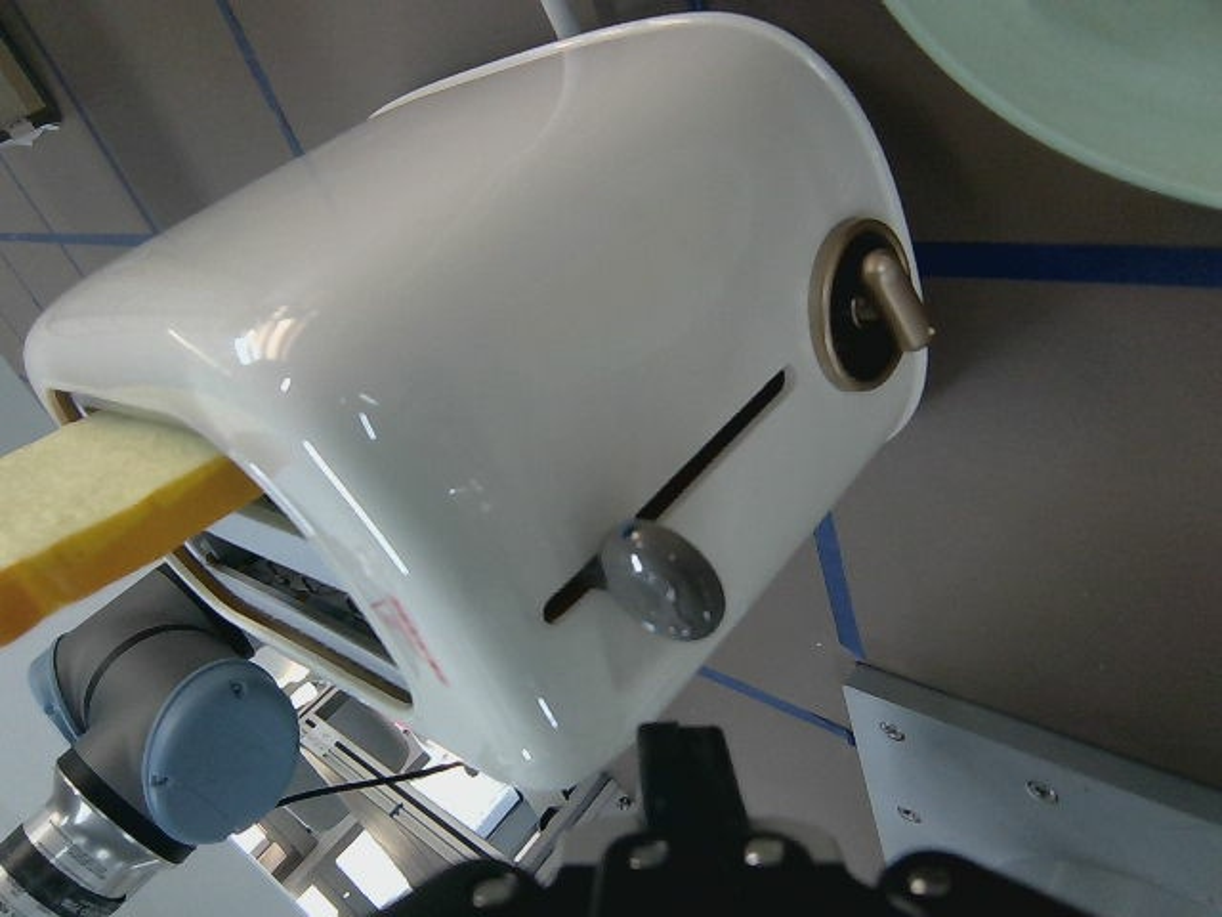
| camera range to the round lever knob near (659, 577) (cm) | 14.0 |
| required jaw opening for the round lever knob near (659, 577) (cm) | 2.2 |
